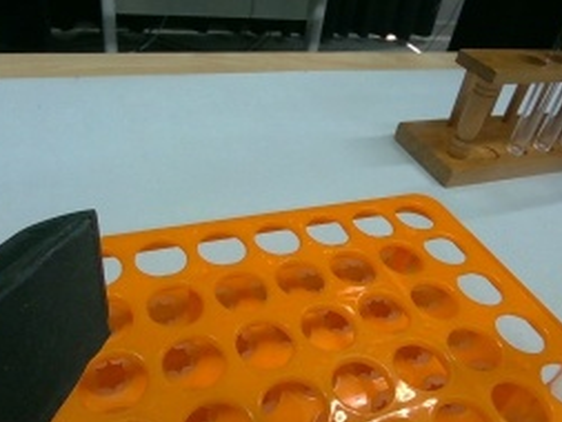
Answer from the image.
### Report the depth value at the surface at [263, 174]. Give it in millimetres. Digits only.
311

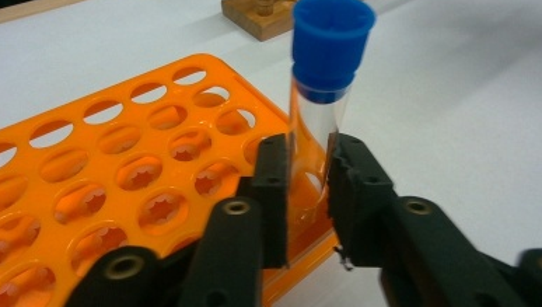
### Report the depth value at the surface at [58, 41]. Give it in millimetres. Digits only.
279

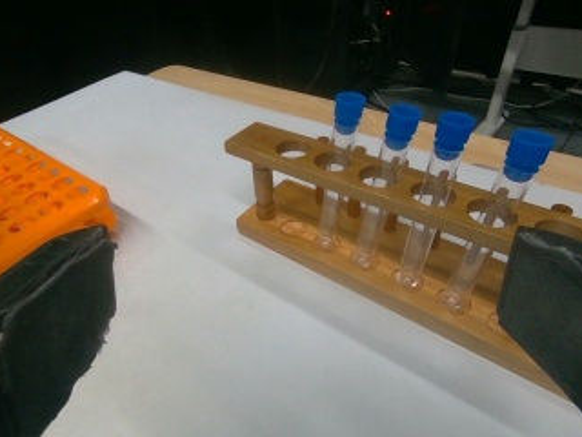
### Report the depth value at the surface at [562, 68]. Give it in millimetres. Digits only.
1428

